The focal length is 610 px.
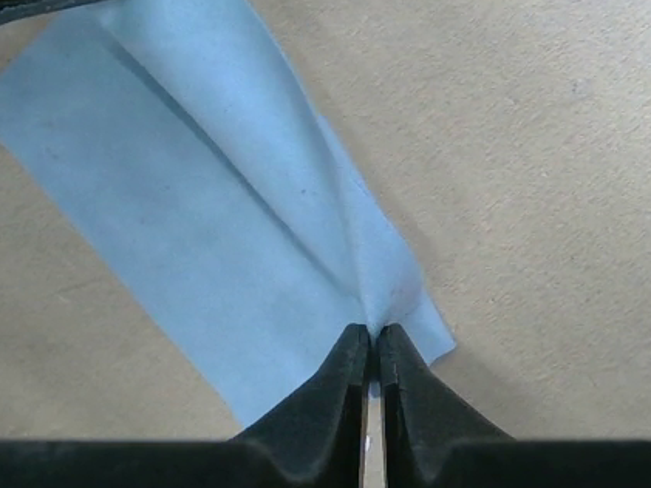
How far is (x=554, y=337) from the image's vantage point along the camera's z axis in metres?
0.16

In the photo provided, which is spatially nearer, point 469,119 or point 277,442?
point 277,442

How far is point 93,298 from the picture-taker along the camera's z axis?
0.605ft

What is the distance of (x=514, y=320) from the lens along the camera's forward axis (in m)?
0.16

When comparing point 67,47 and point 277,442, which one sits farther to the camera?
point 67,47

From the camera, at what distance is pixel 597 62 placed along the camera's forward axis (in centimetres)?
14.7

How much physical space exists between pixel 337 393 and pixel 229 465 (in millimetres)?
64

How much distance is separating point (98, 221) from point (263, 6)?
76mm

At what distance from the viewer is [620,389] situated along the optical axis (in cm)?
15.8

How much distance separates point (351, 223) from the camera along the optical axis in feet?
0.51

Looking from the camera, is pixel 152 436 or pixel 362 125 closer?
pixel 362 125

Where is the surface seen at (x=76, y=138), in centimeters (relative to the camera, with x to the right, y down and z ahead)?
(-6.9, -2.9, 17.6)

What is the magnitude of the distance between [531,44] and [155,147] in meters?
0.10

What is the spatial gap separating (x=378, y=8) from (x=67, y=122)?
9.1 cm

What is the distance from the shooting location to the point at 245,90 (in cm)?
15.5

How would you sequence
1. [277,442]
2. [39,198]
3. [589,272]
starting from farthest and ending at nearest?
[39,198] > [589,272] > [277,442]

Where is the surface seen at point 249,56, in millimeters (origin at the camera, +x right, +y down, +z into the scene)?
(-19, -47, 156)

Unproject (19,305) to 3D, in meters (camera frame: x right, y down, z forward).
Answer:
(-0.092, 0.019, 0.189)

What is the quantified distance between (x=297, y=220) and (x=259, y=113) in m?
0.03

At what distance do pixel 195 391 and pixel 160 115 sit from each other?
80 mm

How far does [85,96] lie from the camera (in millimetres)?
174

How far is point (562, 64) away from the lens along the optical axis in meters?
0.15

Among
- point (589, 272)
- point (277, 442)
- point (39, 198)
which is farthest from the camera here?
point (39, 198)
